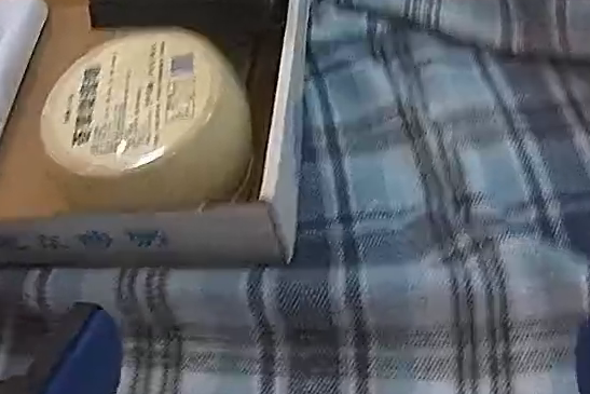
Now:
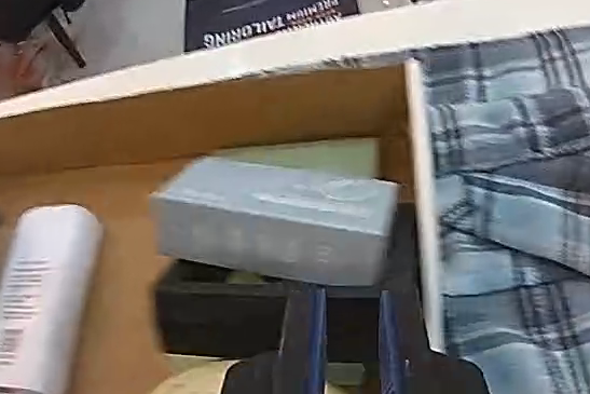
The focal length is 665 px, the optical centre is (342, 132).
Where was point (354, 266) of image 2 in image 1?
out of view
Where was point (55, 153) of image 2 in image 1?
out of view
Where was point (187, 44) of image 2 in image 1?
out of view
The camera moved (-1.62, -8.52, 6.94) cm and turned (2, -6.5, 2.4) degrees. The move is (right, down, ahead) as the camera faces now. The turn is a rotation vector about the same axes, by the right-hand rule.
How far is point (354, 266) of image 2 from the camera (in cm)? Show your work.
In image 1: out of view, so can't triangulate
Depth by eye ~ 16.9 cm
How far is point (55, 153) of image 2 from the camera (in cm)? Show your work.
In image 1: out of view, so can't triangulate
Depth by eye ~ 28.0 cm
